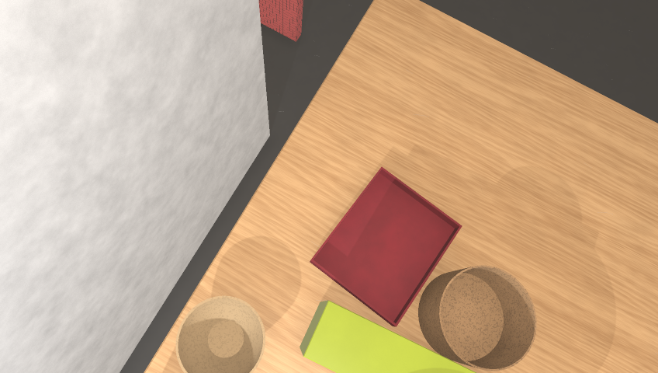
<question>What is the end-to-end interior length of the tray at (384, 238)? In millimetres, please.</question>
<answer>Approximately 150mm</answer>
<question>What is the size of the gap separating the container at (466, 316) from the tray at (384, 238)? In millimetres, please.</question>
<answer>Approximately 8mm</answer>
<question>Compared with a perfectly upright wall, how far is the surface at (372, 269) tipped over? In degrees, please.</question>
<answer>Approximately 90°</answer>
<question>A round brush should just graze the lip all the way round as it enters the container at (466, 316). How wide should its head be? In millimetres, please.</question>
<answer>Approximately 107mm</answer>
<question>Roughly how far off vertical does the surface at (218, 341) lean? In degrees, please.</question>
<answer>Approximately 90°</answer>
